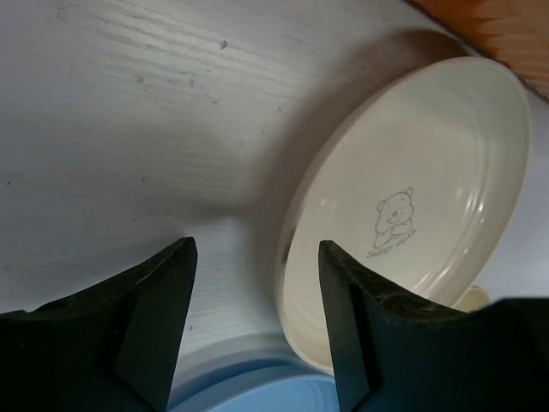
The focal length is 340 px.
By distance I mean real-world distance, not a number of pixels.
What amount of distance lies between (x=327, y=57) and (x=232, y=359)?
0.567 feet

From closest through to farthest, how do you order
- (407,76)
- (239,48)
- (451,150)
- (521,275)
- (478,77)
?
(239,48)
(407,76)
(478,77)
(451,150)
(521,275)

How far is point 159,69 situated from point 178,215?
0.194ft

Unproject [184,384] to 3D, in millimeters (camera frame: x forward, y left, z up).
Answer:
(191, 48, -100)

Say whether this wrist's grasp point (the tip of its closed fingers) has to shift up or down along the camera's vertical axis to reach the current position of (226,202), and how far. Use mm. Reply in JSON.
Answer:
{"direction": "up", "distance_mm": 20}

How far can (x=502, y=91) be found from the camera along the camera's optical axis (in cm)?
19.9

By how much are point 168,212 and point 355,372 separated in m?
0.10

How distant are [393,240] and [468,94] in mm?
101

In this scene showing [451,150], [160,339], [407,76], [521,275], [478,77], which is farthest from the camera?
[521,275]

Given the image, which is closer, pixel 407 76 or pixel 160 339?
pixel 160 339

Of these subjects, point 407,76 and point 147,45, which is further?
point 407,76

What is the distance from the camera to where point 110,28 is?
10.8 cm

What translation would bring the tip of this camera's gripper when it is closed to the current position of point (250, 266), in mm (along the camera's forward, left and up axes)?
(29, 4, -13)

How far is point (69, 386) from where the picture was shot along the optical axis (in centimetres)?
6.1

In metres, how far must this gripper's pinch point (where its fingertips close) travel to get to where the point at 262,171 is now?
0.04

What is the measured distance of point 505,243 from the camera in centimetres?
32.4

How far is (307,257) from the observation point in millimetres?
195

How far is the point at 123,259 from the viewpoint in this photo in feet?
0.47

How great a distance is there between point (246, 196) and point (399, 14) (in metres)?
0.11

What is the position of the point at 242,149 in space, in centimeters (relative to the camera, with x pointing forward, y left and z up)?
(14.8, 1.1, 2.6)

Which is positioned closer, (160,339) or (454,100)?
(160,339)

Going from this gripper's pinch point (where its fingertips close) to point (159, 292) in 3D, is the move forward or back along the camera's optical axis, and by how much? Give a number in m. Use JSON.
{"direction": "back", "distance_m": 0.049}

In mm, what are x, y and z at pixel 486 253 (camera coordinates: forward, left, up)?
(254, -166, -34)

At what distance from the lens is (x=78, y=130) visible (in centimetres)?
11.5

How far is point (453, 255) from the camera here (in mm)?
263

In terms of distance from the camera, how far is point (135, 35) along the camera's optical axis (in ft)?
0.37

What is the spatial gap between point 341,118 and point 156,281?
0.386ft
